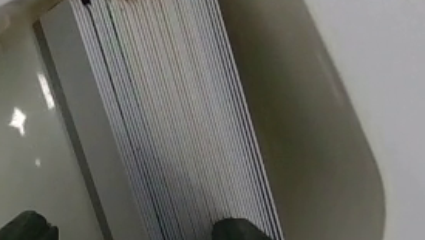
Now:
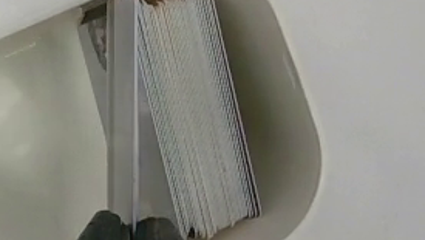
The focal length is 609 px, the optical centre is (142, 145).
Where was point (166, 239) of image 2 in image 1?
on the gripper
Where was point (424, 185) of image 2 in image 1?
out of view
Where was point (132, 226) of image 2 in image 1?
on the gripper
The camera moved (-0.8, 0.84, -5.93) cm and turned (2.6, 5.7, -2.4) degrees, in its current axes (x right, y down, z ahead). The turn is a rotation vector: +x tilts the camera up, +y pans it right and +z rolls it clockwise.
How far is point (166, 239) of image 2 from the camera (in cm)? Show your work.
Same point in image 1: it moves with the camera, so can't triangulate
Depth ≈ 11.5 cm
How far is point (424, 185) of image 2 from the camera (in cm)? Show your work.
Same point in image 1: out of view, so can't triangulate
Depth ≈ 33.3 cm
